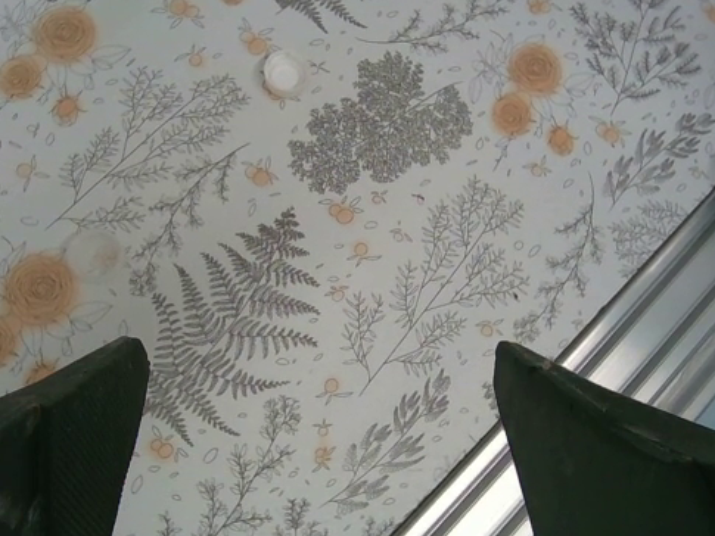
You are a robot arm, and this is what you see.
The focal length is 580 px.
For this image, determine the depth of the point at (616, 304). 15.7 inches
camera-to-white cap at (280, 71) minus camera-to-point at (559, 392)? 10.8 inches
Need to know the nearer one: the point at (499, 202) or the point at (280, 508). the point at (280, 508)
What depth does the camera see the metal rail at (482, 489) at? 14.2 inches
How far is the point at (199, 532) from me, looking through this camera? 12.9 inches
